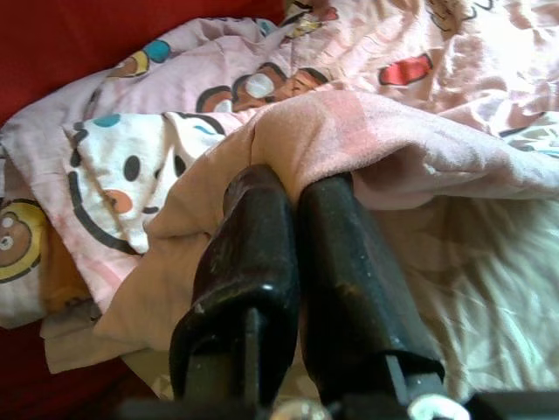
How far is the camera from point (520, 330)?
285mm

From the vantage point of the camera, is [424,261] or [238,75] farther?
[238,75]

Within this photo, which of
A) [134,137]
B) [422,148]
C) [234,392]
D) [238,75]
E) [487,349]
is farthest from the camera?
[238,75]

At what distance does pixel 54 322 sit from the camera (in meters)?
0.358

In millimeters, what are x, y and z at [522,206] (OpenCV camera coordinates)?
(237, 0, 330)

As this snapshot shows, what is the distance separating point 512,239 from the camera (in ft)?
1.045

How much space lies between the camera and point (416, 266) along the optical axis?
1.051 ft

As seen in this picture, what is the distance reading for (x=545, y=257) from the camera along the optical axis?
308 millimetres

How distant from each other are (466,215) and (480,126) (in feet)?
0.322

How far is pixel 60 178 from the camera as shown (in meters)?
0.312

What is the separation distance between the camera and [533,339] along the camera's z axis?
28.5cm

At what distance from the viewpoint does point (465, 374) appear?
0.269 m

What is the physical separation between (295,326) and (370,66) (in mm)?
446

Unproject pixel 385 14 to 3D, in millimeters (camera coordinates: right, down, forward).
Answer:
(169, -297, 531)

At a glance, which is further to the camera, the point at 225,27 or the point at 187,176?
the point at 225,27

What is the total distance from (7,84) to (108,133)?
0.165 m

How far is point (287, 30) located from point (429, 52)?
264mm

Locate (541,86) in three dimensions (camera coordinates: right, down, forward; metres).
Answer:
(0.296, -0.134, 0.382)

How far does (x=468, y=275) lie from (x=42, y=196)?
0.389 metres

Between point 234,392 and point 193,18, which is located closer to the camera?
point 234,392

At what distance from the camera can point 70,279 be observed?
0.318m

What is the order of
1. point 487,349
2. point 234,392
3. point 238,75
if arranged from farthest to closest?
point 238,75
point 487,349
point 234,392

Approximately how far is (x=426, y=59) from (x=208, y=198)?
0.384 metres
